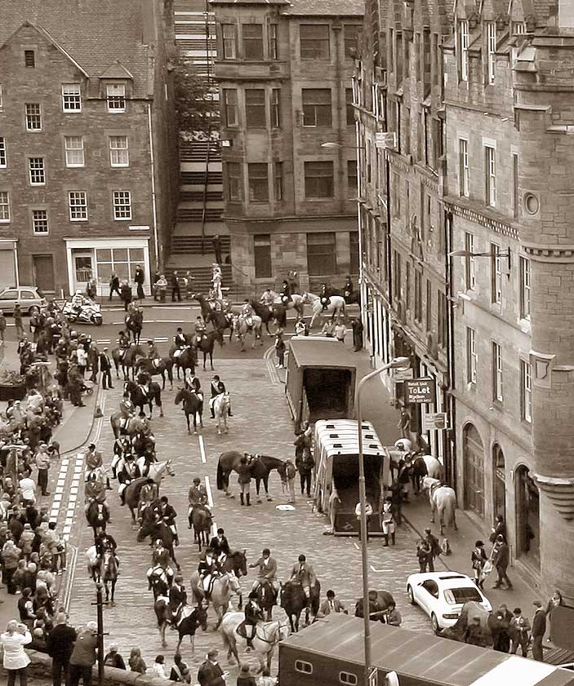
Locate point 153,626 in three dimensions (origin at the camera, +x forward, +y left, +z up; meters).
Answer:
(44.28, 3.46, -7.35)

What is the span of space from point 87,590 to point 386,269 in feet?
95.1

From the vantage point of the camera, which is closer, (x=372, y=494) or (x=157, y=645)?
(x=157, y=645)

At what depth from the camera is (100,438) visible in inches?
2529

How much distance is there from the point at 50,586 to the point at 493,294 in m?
16.7

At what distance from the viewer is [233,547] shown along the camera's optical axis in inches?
2013

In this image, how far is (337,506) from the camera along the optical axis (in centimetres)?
5269

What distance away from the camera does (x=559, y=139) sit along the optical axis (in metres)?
44.0

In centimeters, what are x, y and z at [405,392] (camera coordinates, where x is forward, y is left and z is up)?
(5554, -384, -162)

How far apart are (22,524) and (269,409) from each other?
2134 centimetres

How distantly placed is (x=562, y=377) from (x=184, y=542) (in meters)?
13.3

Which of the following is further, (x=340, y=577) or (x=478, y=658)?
(x=340, y=577)

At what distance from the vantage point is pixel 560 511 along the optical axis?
45706 mm

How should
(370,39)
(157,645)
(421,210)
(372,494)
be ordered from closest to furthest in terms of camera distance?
(157,645) → (372,494) → (421,210) → (370,39)

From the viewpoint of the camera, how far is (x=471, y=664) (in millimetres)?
35013

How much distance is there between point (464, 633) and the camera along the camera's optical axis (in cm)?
4098

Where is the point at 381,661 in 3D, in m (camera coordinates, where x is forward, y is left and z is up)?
(35.48, -1.96, -6.61)

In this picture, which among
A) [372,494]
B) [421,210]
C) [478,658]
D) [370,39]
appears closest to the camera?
[478,658]

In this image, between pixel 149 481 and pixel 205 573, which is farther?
pixel 149 481

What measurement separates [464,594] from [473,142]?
632 inches

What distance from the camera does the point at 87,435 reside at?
64674 mm

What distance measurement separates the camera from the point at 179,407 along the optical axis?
226 ft

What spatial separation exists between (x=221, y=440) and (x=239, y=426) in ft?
7.20
